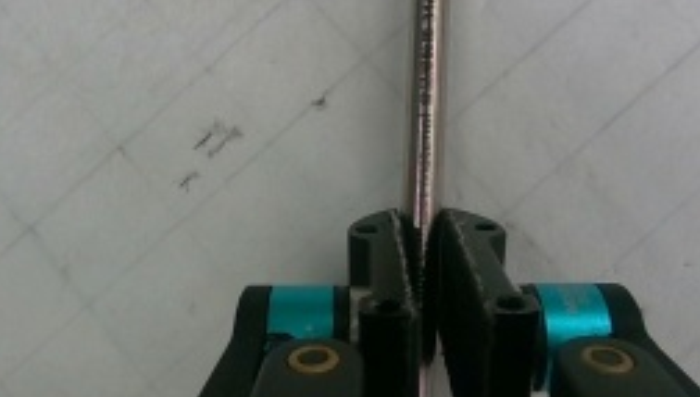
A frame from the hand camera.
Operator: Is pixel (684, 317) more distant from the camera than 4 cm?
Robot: yep
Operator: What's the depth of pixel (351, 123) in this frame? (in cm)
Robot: about 11.5 cm
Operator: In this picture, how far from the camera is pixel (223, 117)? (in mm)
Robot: about 118 mm
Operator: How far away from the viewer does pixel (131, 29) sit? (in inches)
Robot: about 4.8 in
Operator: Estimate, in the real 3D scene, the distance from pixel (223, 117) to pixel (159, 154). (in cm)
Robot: about 1.4 cm
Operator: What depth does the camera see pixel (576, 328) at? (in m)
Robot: about 0.072 m
